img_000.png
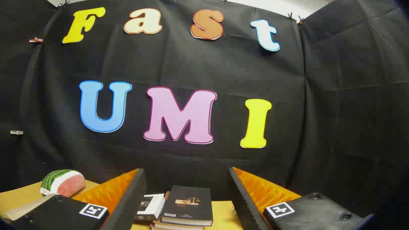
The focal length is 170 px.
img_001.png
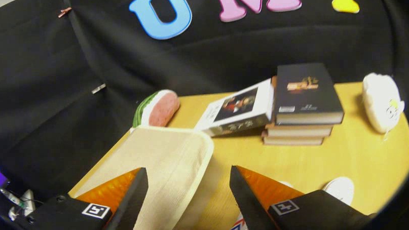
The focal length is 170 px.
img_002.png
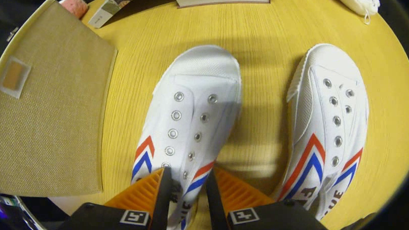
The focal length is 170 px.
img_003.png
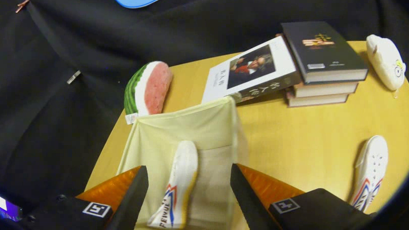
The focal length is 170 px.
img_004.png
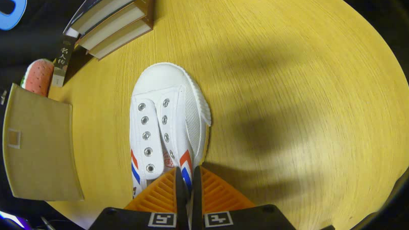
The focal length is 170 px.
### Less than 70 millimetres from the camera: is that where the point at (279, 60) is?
No

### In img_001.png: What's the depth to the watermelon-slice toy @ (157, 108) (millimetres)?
641 millimetres

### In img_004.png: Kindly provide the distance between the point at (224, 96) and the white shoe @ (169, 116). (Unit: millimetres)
73 millimetres

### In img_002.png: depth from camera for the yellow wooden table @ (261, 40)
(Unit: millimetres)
193 millimetres

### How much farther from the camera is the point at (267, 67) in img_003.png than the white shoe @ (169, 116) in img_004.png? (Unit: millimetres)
217 millimetres

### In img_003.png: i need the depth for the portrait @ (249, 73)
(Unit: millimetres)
402 millimetres

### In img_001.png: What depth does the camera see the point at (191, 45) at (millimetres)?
727 millimetres

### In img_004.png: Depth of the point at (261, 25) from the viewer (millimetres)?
186 millimetres

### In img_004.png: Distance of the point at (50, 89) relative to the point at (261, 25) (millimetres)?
761 millimetres

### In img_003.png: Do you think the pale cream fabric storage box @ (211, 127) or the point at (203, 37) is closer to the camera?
The pale cream fabric storage box @ (211, 127)

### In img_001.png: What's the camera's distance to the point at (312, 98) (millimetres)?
362 millimetres

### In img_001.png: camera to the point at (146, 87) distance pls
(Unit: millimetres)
953 millimetres

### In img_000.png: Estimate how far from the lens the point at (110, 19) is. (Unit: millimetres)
788 millimetres

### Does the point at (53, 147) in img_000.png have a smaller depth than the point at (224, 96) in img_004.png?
No

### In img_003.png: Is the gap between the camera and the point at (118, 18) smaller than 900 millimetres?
Yes

